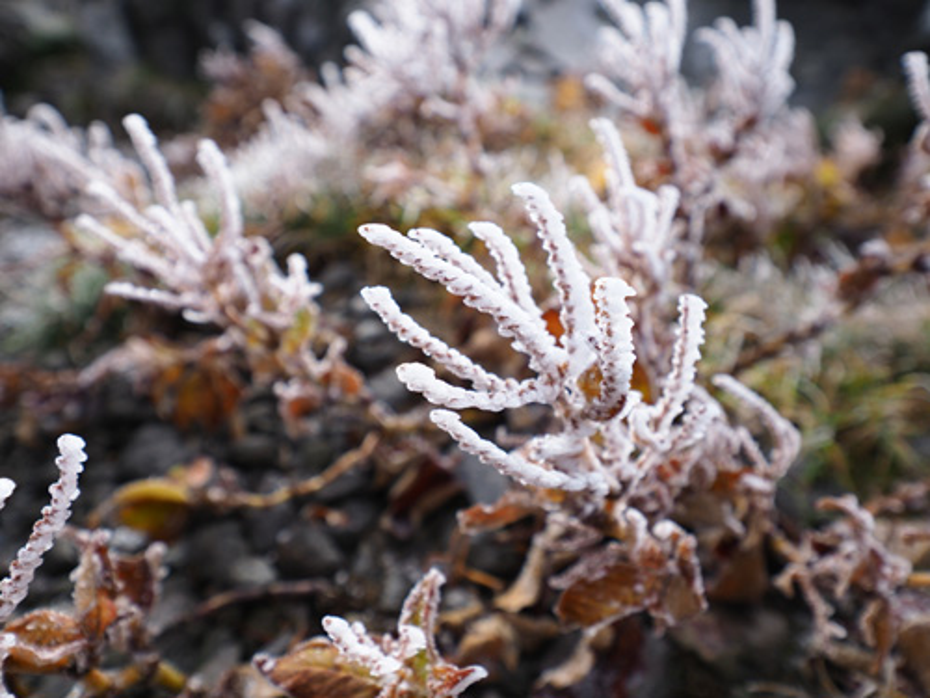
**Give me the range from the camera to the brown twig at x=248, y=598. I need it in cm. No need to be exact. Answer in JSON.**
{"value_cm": 29}

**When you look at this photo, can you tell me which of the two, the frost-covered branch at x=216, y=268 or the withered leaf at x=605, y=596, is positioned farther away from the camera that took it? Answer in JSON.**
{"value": "frost-covered branch"}

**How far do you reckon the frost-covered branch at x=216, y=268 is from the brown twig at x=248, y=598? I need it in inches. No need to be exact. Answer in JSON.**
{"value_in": 5}

